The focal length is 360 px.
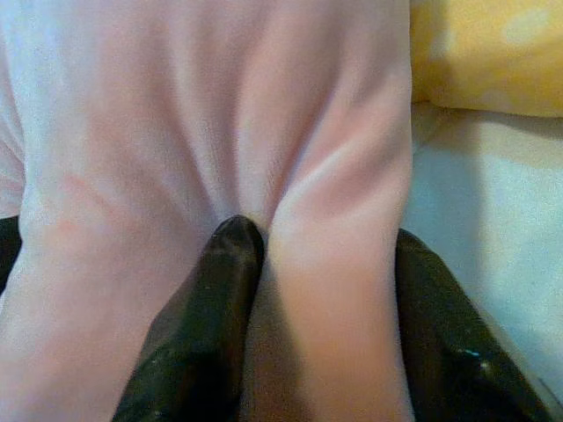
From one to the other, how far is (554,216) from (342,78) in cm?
7.5

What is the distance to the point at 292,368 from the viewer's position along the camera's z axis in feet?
0.239

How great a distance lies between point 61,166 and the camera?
0.316 feet

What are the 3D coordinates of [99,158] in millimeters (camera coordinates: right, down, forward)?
(-47, -13, 93)

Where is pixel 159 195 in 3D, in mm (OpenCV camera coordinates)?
(-32, -4, 96)

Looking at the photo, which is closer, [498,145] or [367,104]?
[367,104]

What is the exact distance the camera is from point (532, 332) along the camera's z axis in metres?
0.093

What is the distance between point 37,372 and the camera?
0.276 feet

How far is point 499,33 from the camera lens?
3.89 inches

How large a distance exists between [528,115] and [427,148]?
0.032 metres

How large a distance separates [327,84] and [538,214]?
0.248ft

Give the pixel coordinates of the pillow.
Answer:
[334,256]

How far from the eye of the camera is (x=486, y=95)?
0.107 m

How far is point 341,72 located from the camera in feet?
0.280

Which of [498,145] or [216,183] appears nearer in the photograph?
[216,183]

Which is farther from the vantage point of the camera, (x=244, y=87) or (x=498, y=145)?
(x=498, y=145)

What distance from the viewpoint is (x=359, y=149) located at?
0.086 meters

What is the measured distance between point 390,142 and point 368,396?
56 mm
